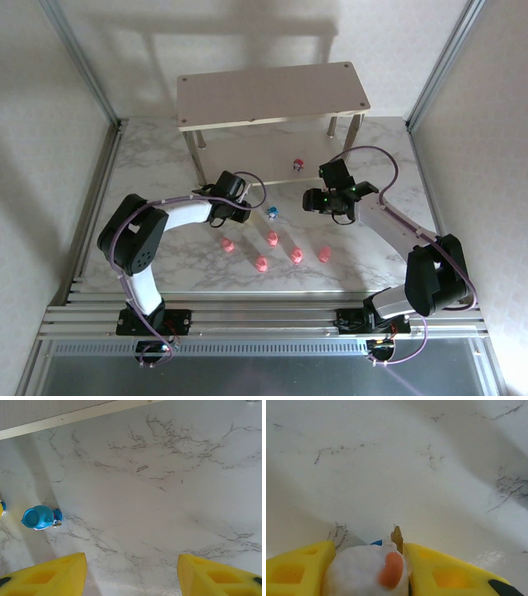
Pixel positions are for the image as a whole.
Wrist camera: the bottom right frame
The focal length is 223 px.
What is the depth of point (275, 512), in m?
0.10
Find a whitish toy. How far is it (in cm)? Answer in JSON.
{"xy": [366, 586], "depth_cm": 6.4}
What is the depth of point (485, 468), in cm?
11.0
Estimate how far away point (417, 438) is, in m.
0.11
